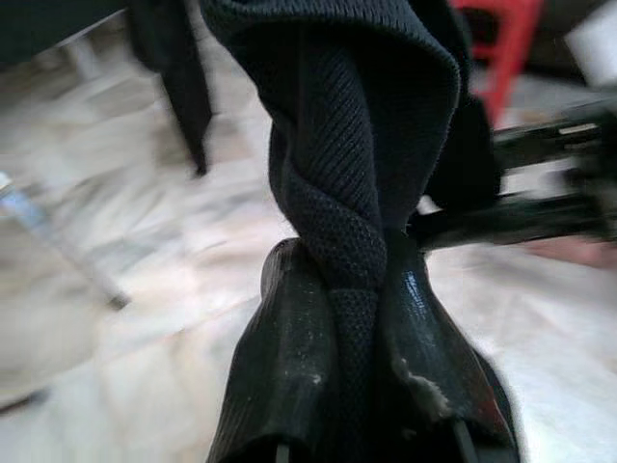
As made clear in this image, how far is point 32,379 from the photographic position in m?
0.88

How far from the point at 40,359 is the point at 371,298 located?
3.586 feet

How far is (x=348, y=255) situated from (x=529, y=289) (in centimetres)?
107.6

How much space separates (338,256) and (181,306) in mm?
978

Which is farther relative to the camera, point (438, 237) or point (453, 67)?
point (438, 237)

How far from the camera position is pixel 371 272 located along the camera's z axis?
0.219 feet

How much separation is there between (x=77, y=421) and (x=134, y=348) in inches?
6.91

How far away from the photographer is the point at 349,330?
6.3cm

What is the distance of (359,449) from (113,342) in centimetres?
100.8

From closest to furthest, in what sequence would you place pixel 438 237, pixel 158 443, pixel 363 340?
pixel 363 340 → pixel 438 237 → pixel 158 443

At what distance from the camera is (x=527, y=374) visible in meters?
0.86

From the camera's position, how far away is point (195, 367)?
34.65 inches

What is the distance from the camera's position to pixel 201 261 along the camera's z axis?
104.7 cm

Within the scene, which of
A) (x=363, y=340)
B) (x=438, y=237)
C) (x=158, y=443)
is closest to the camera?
(x=363, y=340)

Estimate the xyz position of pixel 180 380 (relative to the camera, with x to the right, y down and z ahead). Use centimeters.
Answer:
(-29.2, 32.9, 86.7)

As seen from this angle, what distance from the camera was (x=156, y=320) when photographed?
95.0 cm

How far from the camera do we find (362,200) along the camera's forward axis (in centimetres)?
6.7

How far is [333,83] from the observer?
6.5 cm

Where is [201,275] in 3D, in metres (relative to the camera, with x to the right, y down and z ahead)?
(-0.291, 0.113, 1.022)

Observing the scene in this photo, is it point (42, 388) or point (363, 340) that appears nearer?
point (363, 340)

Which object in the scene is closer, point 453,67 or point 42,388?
point 453,67

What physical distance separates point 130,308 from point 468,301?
83.9cm

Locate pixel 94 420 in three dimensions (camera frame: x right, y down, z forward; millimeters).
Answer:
(-464, 401, 830)
